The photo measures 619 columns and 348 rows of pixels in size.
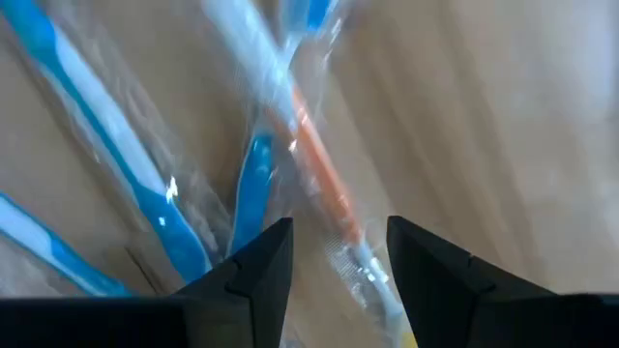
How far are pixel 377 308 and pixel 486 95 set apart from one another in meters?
0.097

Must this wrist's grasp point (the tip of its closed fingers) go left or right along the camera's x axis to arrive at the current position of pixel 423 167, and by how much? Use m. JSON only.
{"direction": "right", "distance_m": 0.032}

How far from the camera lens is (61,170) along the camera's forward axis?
0.106 meters

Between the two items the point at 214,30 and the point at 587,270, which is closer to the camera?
the point at 214,30

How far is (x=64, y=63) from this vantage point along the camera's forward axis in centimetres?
10.1

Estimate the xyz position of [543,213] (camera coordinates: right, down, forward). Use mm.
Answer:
(99, 17, 135)

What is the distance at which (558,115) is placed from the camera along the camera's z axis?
0.431 feet

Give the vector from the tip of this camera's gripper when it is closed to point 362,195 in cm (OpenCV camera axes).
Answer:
(0.7, -1.0, 1.4)

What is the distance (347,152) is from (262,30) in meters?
0.053

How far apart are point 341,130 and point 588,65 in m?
0.109

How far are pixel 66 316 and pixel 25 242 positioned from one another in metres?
0.097

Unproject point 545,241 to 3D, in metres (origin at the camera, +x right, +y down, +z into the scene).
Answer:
(0.101, 0.030, 0.137)

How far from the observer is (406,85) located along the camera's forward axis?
0.121 m

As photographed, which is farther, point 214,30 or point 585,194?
point 585,194

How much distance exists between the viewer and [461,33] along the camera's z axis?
4.78 inches

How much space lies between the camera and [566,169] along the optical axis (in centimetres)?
13.5

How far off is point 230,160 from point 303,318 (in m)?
0.068

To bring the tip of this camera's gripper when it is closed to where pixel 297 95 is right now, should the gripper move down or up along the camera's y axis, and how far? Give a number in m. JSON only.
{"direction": "up", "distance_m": 0.047}

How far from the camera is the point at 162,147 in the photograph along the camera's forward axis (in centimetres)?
11.0

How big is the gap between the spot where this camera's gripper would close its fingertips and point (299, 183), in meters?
0.024

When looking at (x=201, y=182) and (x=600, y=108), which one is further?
(x=600, y=108)

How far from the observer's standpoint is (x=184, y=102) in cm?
10.9

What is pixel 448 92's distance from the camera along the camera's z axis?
0.404ft

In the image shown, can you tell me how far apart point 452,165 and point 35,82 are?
0.152 m

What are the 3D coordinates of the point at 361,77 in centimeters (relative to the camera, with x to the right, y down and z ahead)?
(1.7, -3.6, 11.8)
